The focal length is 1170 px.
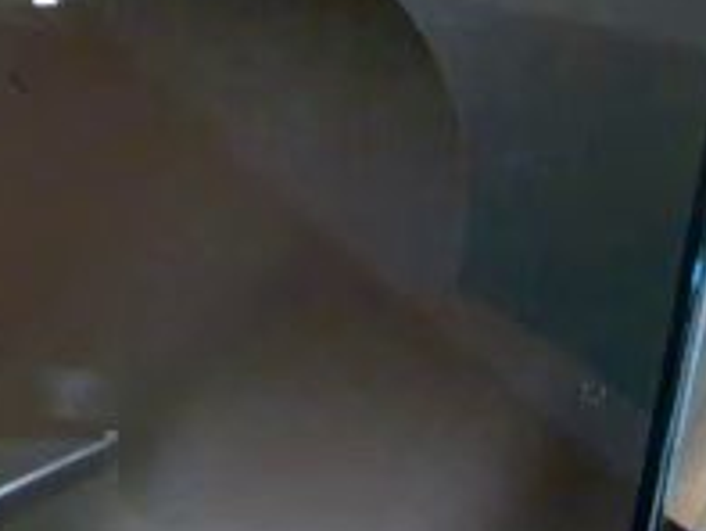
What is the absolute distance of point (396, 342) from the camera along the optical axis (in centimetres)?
9.0

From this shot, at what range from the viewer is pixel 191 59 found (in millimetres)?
81

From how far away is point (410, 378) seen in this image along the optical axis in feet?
0.300

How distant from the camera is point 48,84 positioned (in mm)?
79

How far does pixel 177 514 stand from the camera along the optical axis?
91 millimetres

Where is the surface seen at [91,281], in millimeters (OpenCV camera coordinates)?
(-19, 1, 84)

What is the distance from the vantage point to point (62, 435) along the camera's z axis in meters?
0.087

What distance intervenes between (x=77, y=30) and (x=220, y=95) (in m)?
0.011

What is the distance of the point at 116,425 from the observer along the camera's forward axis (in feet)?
0.287

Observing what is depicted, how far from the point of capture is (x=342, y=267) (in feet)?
0.288

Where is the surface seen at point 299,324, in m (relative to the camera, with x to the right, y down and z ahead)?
(-0.004, 0.004, 0.088)

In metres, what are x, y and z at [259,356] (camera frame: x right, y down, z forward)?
(-0.007, 0.007, 0.088)

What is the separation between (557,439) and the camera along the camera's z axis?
0.095m
